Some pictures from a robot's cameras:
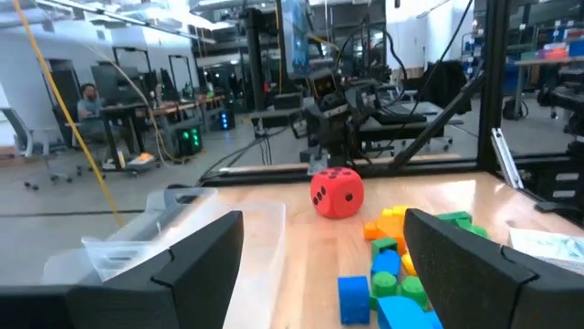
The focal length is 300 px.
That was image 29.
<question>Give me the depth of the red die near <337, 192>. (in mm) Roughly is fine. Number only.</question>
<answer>546</answer>
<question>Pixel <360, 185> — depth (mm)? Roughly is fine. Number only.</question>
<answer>563</answer>
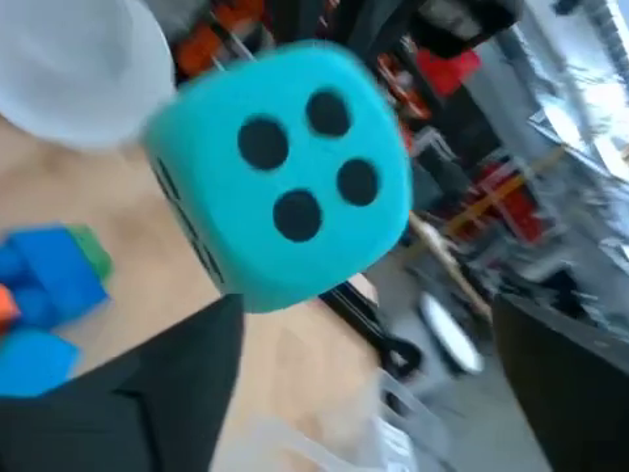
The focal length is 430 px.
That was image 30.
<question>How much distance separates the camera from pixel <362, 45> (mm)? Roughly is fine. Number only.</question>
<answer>192</answer>
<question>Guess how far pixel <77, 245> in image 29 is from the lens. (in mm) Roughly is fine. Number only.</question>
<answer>2346</answer>
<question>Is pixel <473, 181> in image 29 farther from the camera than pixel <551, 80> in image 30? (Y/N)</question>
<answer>N.</answer>
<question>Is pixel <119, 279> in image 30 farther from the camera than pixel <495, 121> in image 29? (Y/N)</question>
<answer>N.</answer>
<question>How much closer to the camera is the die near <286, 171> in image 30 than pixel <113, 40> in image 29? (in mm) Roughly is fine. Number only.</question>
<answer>4814</answer>
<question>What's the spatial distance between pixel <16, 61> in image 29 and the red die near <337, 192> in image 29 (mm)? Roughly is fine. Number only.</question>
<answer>6126</answer>
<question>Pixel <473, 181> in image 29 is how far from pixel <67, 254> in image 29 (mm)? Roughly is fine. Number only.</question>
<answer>761</answer>
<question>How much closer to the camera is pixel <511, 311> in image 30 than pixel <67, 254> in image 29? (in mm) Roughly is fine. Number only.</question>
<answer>271</answer>
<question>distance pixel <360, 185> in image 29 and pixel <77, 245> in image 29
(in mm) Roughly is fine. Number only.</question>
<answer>2650</answer>
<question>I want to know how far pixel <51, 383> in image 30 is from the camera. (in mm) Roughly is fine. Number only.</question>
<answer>237</answer>
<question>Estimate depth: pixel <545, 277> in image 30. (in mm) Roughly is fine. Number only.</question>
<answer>4584</answer>
